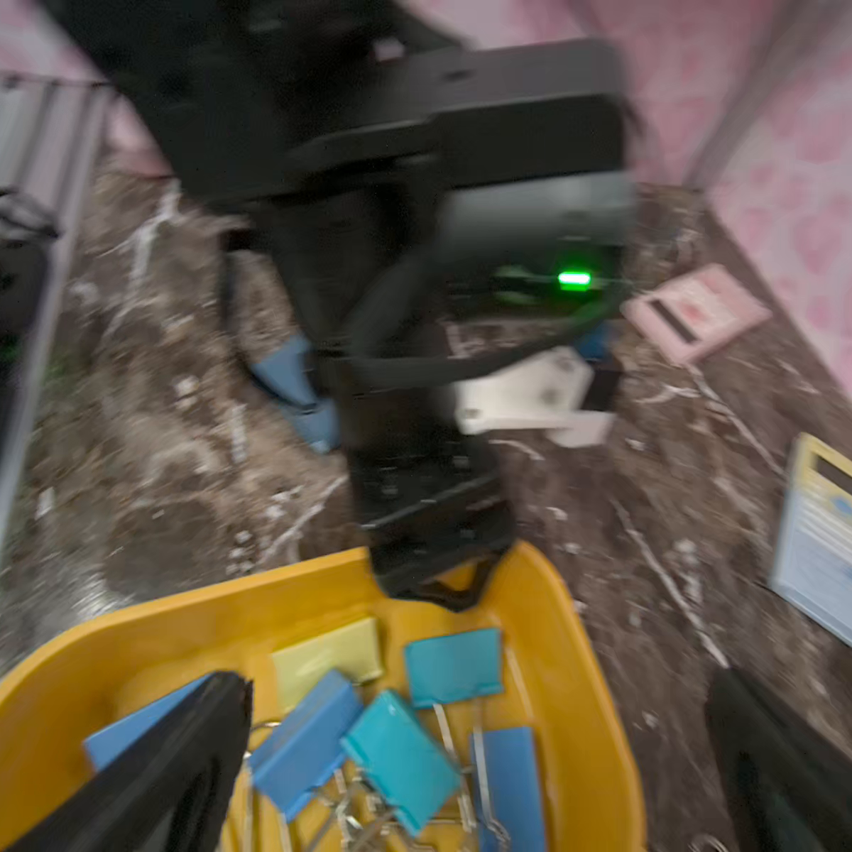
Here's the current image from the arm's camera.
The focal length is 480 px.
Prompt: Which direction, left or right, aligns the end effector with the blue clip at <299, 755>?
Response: Left.

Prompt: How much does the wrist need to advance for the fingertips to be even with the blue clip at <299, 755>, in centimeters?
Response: 7 centimeters.

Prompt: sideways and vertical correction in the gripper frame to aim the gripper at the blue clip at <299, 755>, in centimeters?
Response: Left by 8 centimeters; down by 13 centimeters.

